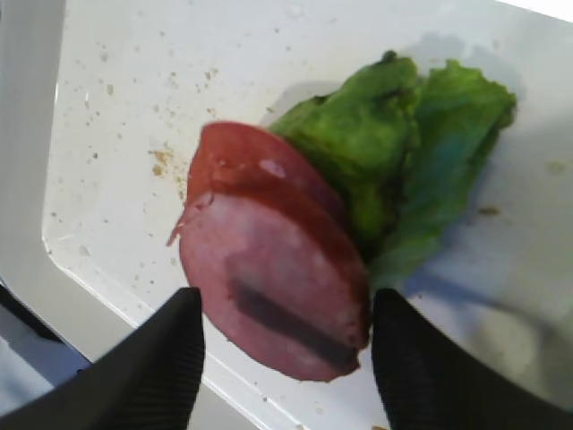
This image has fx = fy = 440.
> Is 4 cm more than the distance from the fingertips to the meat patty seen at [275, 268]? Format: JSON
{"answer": true}
